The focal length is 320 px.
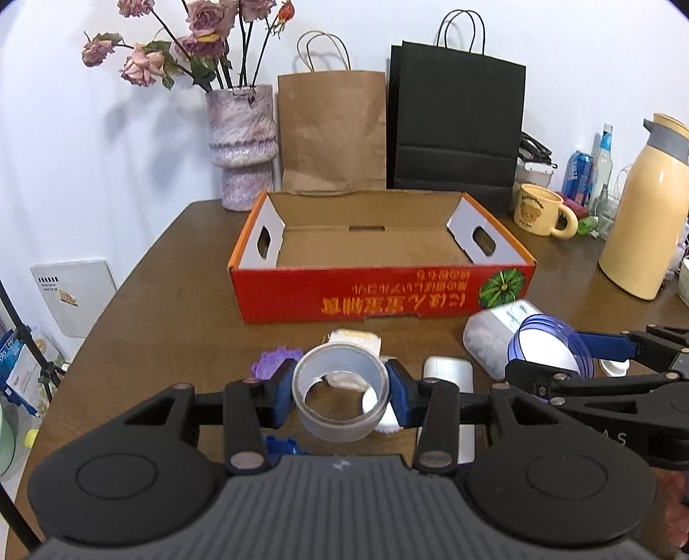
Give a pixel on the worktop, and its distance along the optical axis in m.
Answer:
[172, 276], 0.411 m

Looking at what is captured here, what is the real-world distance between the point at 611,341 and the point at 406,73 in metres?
0.512

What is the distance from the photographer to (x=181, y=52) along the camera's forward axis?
417 millimetres

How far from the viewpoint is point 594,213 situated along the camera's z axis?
634mm

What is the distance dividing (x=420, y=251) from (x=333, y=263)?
13.4cm

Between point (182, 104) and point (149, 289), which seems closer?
point (149, 289)

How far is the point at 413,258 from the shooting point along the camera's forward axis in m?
0.452

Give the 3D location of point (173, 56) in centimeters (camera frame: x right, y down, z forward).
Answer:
(-32.6, -44.5, 43.7)

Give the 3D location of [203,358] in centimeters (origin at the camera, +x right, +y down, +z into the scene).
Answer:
(-13.9, 7.1, 29.5)

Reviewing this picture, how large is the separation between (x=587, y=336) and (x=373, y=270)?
197mm

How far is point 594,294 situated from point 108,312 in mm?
706

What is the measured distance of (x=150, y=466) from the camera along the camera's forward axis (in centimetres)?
4.9

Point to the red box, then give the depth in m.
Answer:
(379, 297), 0.322 m

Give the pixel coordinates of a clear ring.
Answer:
(340, 403)

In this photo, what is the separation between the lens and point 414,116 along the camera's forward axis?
0.503m

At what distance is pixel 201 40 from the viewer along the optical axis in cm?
32.4

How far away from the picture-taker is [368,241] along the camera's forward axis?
492 millimetres

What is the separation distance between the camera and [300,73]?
0.508 m

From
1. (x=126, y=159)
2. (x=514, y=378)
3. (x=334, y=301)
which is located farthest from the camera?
(x=126, y=159)

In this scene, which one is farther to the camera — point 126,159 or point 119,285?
point 119,285
